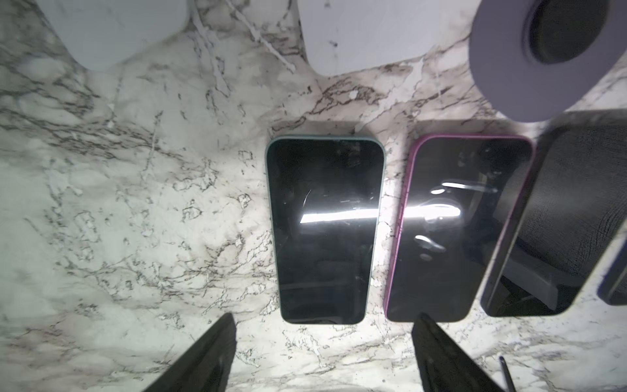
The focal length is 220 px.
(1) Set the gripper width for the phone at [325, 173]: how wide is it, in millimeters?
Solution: ~70 mm
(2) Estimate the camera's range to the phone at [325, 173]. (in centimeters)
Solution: ~13.3 cm
